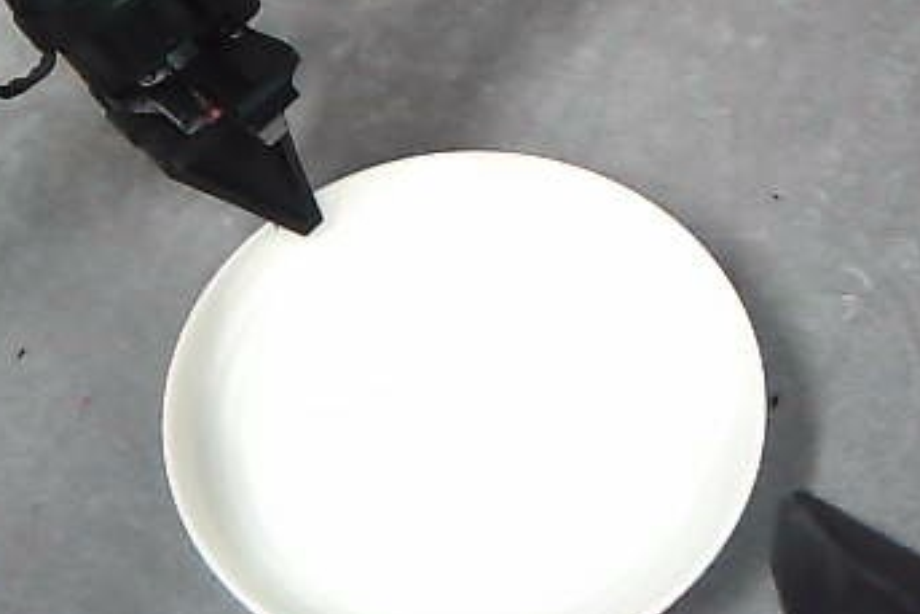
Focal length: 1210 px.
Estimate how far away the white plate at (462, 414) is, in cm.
42.2
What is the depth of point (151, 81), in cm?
40.7
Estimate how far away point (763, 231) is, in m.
0.459
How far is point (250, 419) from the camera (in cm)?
45.3
